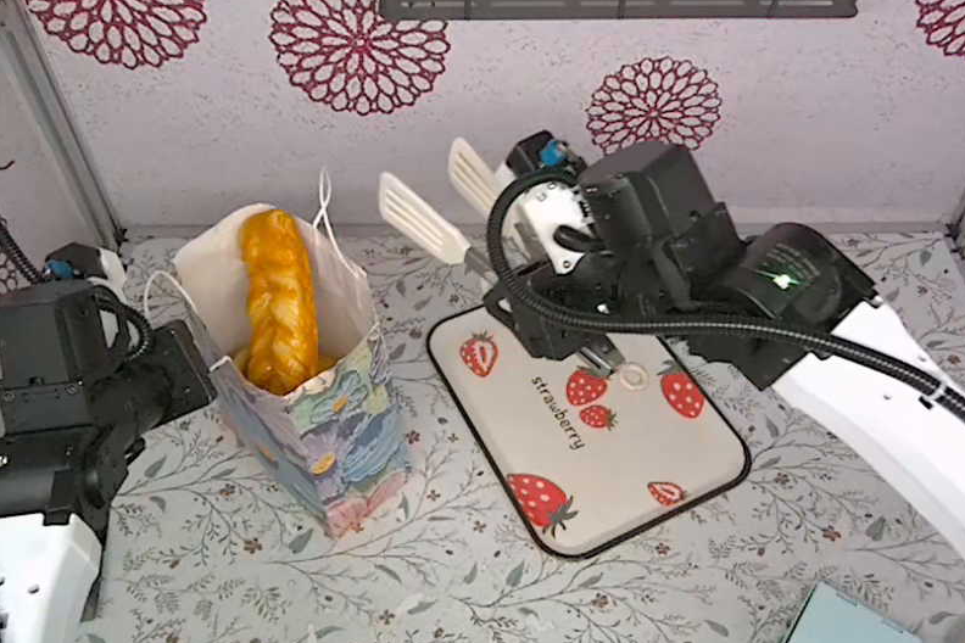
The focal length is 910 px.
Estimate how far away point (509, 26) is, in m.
1.051
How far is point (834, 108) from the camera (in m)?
1.150
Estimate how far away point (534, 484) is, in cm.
99.3
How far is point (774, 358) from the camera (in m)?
0.489
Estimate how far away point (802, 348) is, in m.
0.467
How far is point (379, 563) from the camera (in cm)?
94.1
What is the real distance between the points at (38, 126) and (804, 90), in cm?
94.2
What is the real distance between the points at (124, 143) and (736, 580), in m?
0.910
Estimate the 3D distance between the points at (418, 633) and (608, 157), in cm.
55.4
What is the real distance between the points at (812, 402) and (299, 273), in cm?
51.7
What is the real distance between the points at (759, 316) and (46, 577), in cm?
39.7
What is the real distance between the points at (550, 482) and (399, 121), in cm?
49.5
